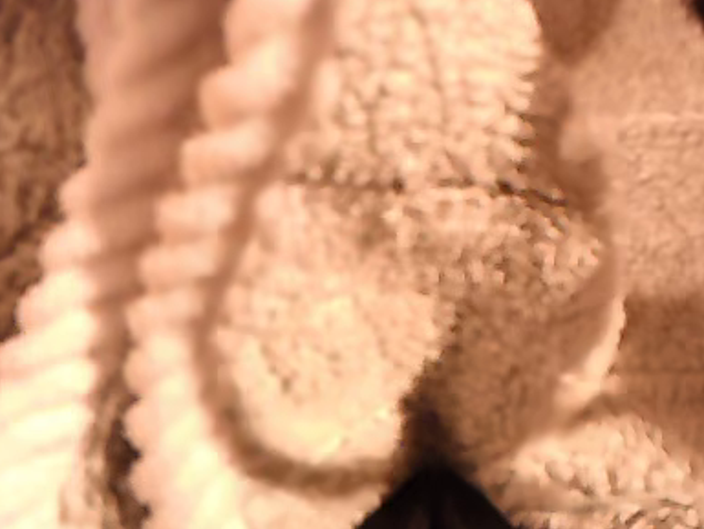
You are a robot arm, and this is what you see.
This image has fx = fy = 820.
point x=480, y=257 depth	10.8 cm
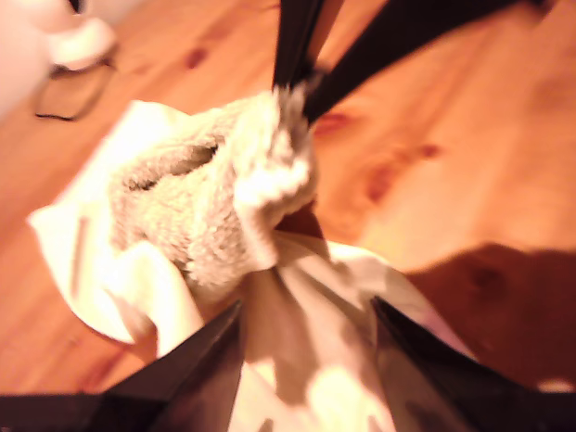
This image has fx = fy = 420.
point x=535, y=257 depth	22.6 cm
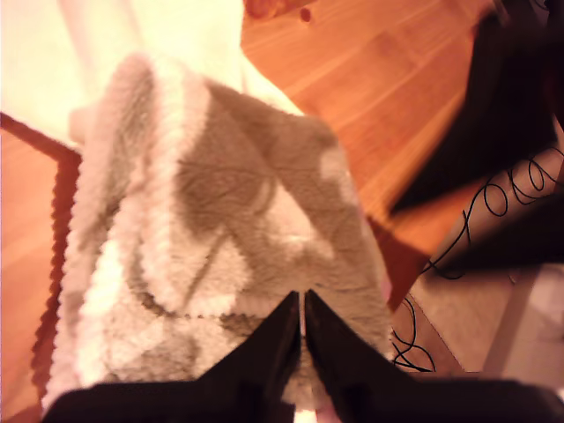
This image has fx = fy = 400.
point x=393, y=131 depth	34.4 cm
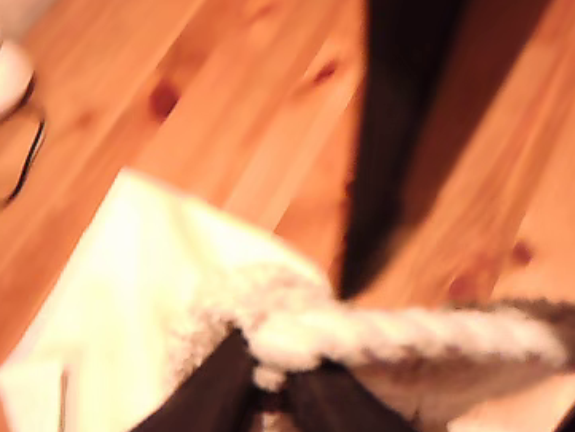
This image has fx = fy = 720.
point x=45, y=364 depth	50.7 cm
